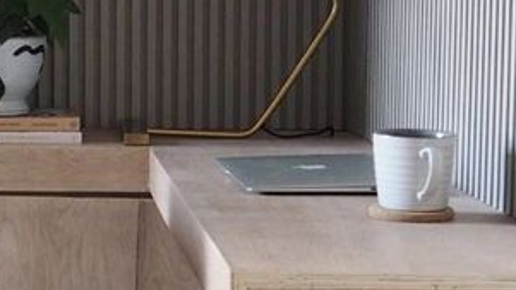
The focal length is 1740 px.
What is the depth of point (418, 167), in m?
2.248
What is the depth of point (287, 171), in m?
2.611
